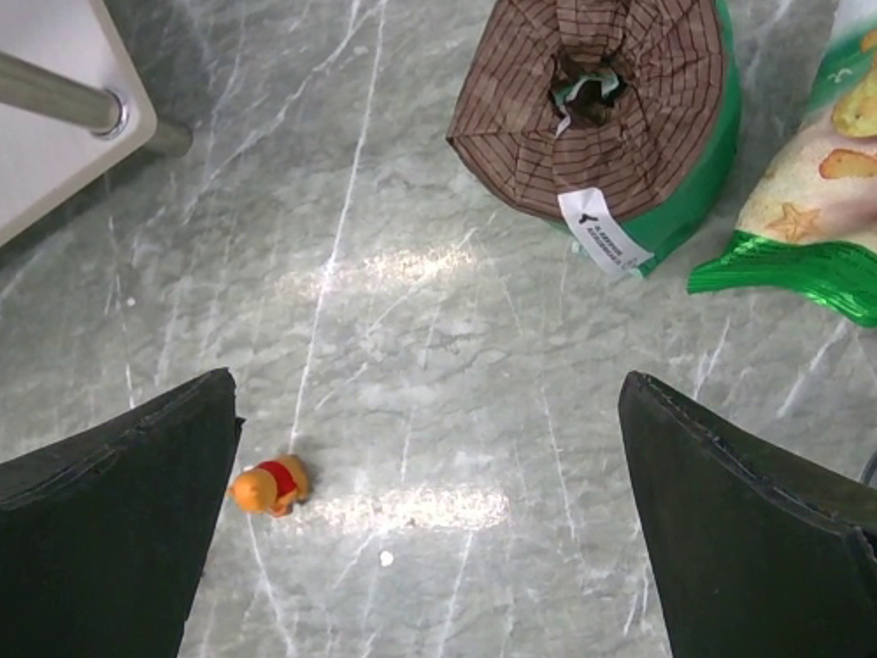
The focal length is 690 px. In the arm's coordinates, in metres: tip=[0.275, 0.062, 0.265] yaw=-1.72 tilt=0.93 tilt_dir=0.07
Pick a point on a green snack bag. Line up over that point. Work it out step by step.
Green snack bag: pixel (872, 218)
Going straight down, the gripper lands at: (572, 344)
Offset right in the image ≈ 0.133 m
Offset up in the image ≈ 0.055 m
Image right, in the arm's axes = (cos(yaw), sin(yaw)) = (cos(-1.72), sin(-1.72)) = (-0.149, -0.989)
Image up, in the arm's axes = (-sin(yaw), cos(yaw)) = (0.989, -0.149)
Move = offset right * image right + offset up * image up = 0.133 * (-0.149, -0.989) + 0.055 * (0.989, -0.149) = (0.035, -0.140) m
Goal = tip + move = (0.275, 0.062) + (0.035, -0.140) = (0.310, -0.078) m
Length of the move = sqrt(0.035^2 + (-0.140)^2) = 0.144 m
Already lined up (within 0.02 m)? 0.144 >= 0.02, so no
